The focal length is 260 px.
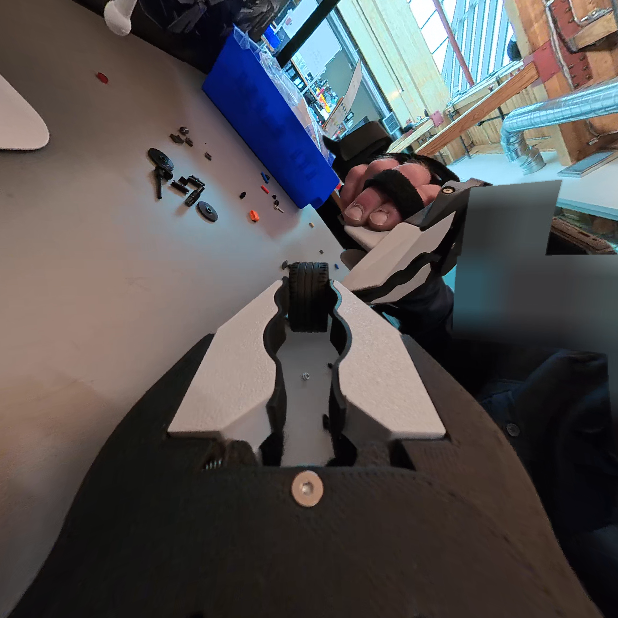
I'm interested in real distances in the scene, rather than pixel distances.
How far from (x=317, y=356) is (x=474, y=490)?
263 millimetres

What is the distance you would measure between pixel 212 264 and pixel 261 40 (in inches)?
148.45

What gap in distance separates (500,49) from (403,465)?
5.90 m

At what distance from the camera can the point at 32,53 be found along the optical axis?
195 millimetres

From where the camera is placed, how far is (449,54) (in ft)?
15.62

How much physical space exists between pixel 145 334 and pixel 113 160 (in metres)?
0.15

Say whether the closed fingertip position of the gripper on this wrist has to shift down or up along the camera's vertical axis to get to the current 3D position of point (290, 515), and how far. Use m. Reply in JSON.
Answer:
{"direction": "down", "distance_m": 0.052}

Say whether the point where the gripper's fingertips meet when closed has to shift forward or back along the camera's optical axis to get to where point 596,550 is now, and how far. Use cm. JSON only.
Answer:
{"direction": "forward", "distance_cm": 7.0}

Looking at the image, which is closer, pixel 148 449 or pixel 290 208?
pixel 148 449

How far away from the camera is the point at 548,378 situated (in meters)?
0.31

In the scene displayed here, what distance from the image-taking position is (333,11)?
15.210ft

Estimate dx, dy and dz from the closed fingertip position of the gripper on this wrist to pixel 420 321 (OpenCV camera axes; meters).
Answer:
(0.174, 0.035, 0.254)

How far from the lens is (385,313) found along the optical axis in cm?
43.5

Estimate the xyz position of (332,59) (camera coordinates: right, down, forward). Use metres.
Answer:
(0.407, -4.247, 4.405)

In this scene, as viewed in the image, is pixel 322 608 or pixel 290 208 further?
pixel 290 208

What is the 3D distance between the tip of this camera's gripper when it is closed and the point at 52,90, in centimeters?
24.4

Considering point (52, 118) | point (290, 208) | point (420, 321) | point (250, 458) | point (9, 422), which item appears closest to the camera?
point (250, 458)

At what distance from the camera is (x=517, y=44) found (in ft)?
10.15

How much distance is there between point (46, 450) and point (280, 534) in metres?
0.12

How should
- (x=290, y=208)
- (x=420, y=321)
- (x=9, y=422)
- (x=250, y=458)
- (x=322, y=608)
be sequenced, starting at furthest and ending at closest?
(x=290, y=208) → (x=420, y=321) → (x=9, y=422) → (x=250, y=458) → (x=322, y=608)

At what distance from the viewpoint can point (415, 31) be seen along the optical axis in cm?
472.9

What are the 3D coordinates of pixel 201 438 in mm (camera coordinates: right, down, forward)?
(-26, 31, 62)

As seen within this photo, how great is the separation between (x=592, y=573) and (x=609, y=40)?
4737mm

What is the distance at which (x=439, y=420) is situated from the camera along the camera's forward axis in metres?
0.07

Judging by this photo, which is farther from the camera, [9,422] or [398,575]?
[9,422]

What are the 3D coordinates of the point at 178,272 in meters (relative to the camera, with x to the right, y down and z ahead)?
(-0.103, -0.028, 0.204)

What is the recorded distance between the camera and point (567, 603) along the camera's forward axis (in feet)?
0.13
